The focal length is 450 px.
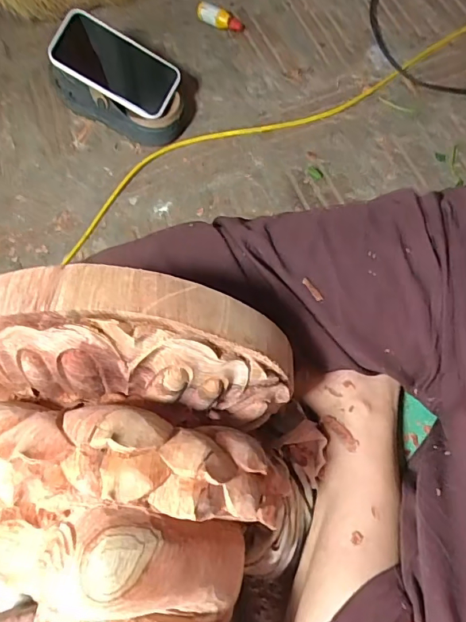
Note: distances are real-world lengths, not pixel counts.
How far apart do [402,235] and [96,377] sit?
0.267m

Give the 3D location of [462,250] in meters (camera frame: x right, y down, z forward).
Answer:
(0.181, -0.048, 0.354)

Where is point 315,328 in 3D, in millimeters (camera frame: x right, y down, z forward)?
(68, 14, 372)

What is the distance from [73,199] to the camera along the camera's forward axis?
595 millimetres

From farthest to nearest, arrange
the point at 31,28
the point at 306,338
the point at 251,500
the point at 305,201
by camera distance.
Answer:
1. the point at 31,28
2. the point at 305,201
3. the point at 306,338
4. the point at 251,500

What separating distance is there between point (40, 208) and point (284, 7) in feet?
1.551

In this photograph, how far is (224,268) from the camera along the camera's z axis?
37.2cm

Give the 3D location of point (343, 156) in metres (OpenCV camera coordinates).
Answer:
(0.144, -0.202, 0.586)

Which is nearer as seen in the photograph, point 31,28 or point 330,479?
point 330,479

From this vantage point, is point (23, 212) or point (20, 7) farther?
point (20, 7)

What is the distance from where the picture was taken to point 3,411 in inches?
9.71

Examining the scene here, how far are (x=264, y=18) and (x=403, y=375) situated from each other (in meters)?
0.595

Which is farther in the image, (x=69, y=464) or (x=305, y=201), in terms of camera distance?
(x=305, y=201)

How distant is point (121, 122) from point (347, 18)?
37.6cm

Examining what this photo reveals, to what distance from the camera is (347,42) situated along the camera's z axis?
2.126 feet

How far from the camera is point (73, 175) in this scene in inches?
23.98

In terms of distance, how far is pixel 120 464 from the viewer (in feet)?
0.745

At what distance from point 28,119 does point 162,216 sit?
10.80 inches

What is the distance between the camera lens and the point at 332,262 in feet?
1.215

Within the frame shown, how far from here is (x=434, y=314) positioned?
14.10 inches

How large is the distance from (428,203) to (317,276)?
12.2cm

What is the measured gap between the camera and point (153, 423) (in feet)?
0.800

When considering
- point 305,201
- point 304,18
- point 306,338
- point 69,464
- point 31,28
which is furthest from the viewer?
point 31,28
